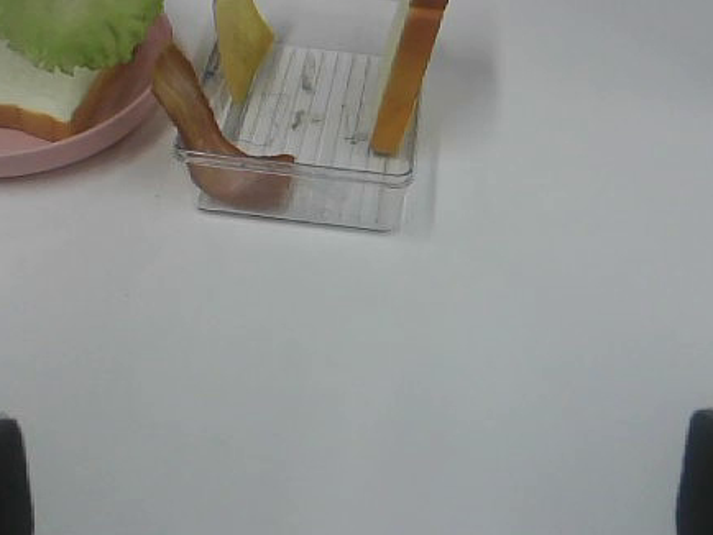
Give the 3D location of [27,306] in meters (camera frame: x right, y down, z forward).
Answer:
(-0.172, 0.020, 0.432)

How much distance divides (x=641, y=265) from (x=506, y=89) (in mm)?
168

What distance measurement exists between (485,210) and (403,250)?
61mm

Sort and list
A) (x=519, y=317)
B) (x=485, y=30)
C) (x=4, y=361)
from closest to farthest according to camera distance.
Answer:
(x=4, y=361)
(x=519, y=317)
(x=485, y=30)

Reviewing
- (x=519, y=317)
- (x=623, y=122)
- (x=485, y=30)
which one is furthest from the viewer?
(x=485, y=30)

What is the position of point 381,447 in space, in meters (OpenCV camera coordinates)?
(0.012, 0.085, 0.390)

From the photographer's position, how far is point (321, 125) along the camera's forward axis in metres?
0.535

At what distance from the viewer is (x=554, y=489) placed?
380 mm

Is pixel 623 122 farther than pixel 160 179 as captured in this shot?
Yes

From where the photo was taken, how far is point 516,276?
0.462m

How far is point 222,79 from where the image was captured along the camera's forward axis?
527 millimetres

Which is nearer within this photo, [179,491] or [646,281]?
[179,491]

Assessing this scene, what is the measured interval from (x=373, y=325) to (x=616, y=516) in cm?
14.8

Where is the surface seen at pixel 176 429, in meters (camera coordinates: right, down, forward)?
(-0.085, 0.077, 0.390)

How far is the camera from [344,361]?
0.420 metres

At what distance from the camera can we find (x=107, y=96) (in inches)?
20.67

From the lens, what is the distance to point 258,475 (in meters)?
0.377

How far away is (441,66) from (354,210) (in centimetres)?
17.1

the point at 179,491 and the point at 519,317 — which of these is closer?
the point at 179,491

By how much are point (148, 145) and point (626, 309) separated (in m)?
0.303

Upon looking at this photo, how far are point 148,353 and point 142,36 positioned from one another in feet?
0.648

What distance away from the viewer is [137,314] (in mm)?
432

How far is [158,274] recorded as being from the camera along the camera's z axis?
45.0 cm
